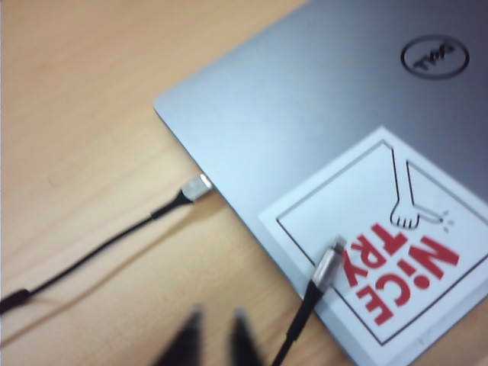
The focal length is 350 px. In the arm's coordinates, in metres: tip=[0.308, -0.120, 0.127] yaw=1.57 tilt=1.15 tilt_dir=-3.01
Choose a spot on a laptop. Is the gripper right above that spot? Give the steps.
Laptop: at (339, 123)
Where the gripper would land: below the picture
Gap right in the picture ≈ 0.046 m
Gap up in the picture ≈ 0.129 m
Picture right, in the arm's axes = (cos(yaw), sin(yaw)) = (cos(1.57), sin(1.57)) = (0.001, 1.000)
Picture up, in the arm's axes = (-sin(yaw), cos(yaw)) = (-1.000, 0.001)
Move = gap right × picture right + gap up × picture up = 0.046 × (0.001, 1.000) + 0.129 × (-1.000, 0.001) = (-0.129, 0.046) m
Target = tip + move = (0.308, -0.120) + (-0.129, 0.046) = (0.179, -0.074) m
Distance to move = √((-0.129)² + 0.046²) = 0.137 m
Lined up (within 0.02 m)? 0.137 ≥ 0.02, so no
